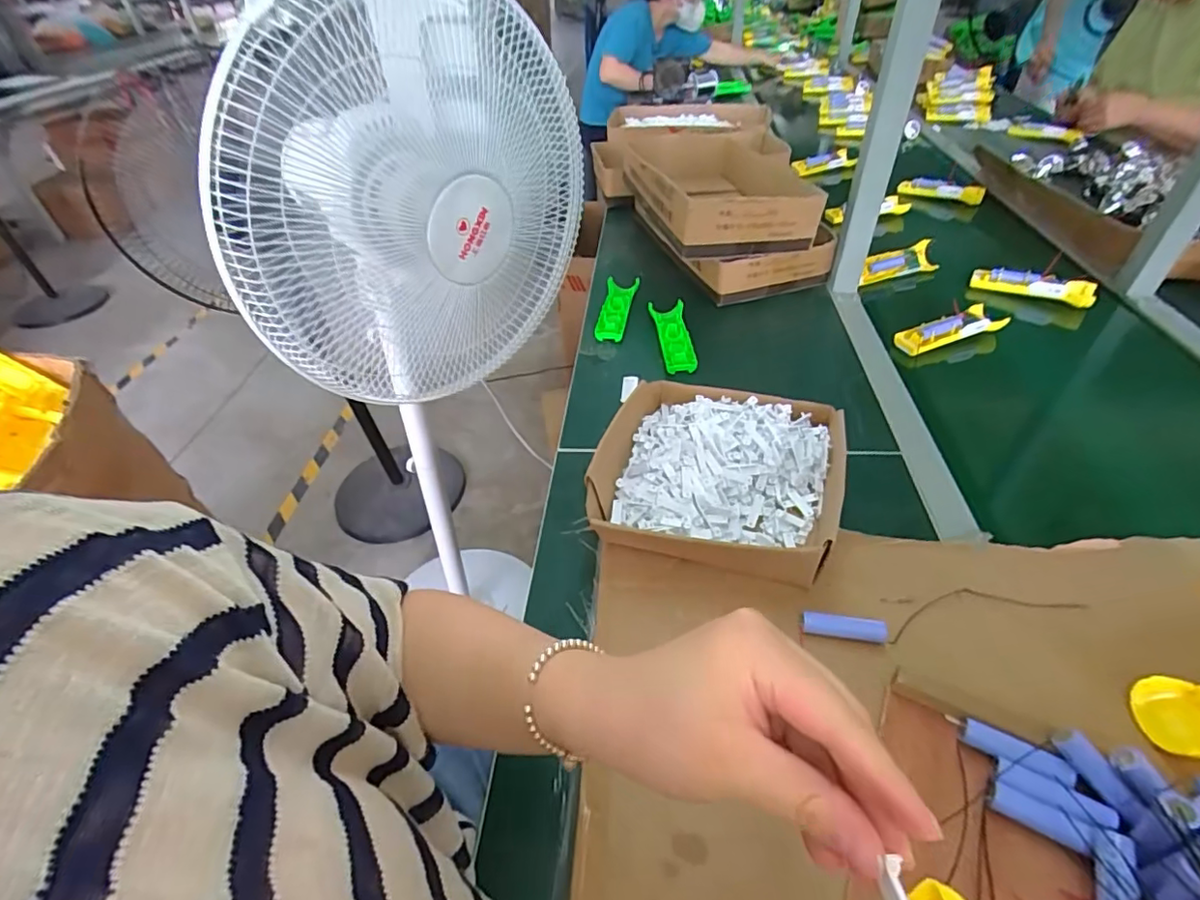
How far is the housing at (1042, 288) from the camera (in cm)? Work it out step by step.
Edge pixels: (971, 276), (1096, 297)
Physical size ≈ 20.0 cm
Size in the image = √((1096 - 971)² + (297 - 276)²) = 127 px
Focal length ≈ 560 px
Distance from the camera = focal length × physical size / size in the image = 560 × 20.0 / 127 = 88.2 cm
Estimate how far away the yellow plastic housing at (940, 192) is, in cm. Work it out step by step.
Edge pixels: (897, 185), (984, 196)
Physical size ≈ 18.9 cm
Size in the image = √((984 - 897)² + (196 - 185)²) = 88 px
Distance from the camera = focal length × physical size / size in the image = 560 × 18.9 / 88 = 120.3 cm
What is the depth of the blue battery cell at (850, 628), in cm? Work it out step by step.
Edge pixels: (801, 622), (888, 633)
Physical size ≈ 7.3 cm
Size in the image = √((888 - 801)² + (633 - 622)²) = 88 px
Distance from the camera = focal length × physical size / size in the image = 560 × 7.3 / 88 = 46.5 cm
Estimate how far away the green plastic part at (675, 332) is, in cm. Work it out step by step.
Edge pixels: (676, 301), (693, 373)
Physical size ≈ 10.9 cm
Size in the image = √((693 - 676)² + (373 - 301)²) = 74 px
Distance from the camera = focal length × physical size / size in the image = 560 × 10.9 / 74 = 82.5 cm
